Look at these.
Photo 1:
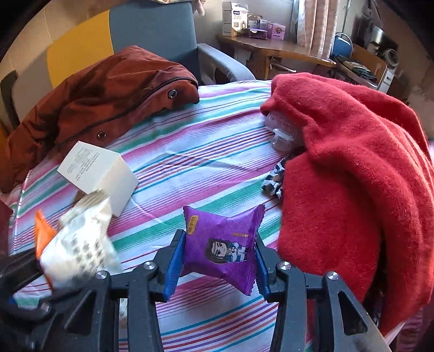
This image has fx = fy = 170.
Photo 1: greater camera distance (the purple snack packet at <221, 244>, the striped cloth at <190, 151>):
the striped cloth
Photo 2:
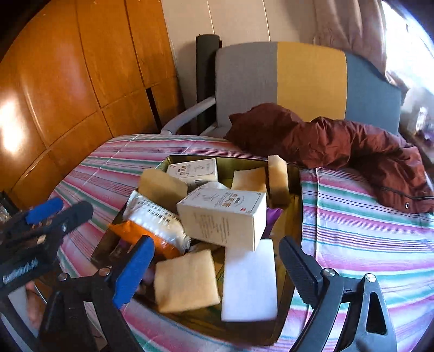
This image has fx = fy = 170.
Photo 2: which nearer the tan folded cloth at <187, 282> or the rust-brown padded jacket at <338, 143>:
the tan folded cloth
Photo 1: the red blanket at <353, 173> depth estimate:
91 mm
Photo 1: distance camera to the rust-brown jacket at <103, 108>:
197 mm
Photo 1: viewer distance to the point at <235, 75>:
353 mm
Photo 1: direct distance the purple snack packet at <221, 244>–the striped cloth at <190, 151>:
135 mm
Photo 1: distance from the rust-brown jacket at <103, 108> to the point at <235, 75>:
322 mm
